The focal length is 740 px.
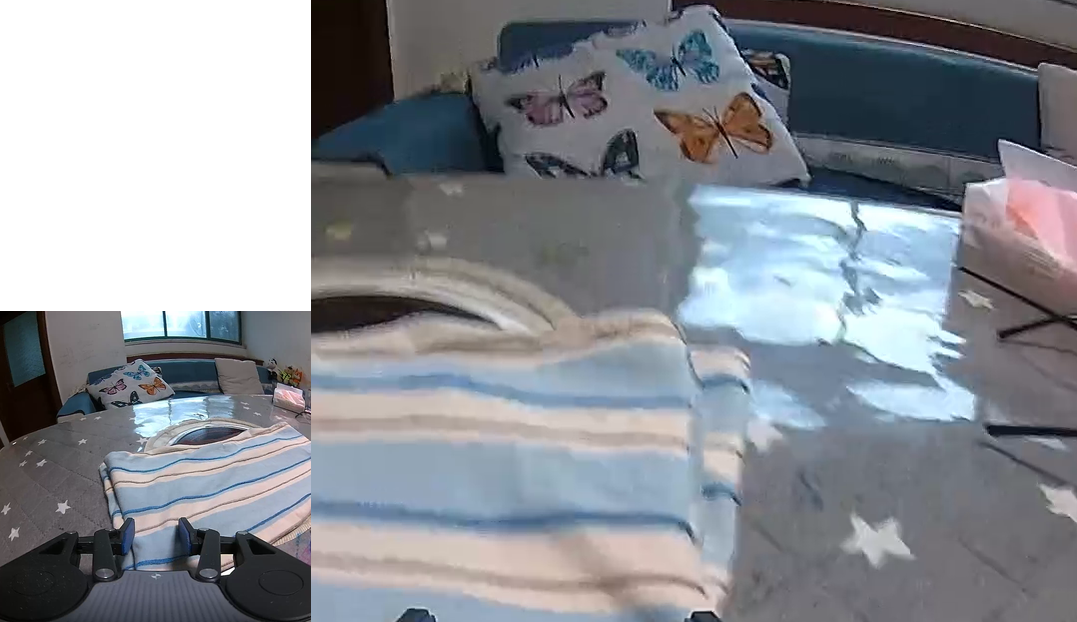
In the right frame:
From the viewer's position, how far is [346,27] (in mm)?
2056

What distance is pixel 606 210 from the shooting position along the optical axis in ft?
1.637

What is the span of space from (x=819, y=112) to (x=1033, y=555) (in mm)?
1671

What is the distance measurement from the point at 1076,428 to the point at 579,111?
4.411ft

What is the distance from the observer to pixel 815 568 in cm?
21.1

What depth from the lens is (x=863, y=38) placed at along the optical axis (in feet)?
5.827

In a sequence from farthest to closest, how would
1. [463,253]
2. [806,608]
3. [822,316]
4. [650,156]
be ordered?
[650,156], [463,253], [822,316], [806,608]

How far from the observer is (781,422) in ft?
0.918

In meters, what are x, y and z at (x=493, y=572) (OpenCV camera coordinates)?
(-0.054, 0.071, 0.187)

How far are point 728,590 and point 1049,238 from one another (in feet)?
1.007

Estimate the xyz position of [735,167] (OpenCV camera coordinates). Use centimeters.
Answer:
(8.9, -29.2, 149.7)

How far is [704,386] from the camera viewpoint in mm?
285

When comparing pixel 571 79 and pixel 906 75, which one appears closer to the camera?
pixel 571 79

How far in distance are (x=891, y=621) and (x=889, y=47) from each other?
1.770 metres

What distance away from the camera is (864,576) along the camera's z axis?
209 millimetres

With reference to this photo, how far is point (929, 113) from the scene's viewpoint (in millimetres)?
1756

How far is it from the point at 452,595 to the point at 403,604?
1.4 centimetres

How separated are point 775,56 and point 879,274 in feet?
4.660

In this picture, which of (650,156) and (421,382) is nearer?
(421,382)

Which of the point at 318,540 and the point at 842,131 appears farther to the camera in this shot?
the point at 842,131

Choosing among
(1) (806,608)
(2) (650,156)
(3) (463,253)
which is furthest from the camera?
(2) (650,156)

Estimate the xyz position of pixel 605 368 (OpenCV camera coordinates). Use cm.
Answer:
(-3.3, 2.1, 27.2)

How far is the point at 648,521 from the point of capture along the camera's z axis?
198 millimetres
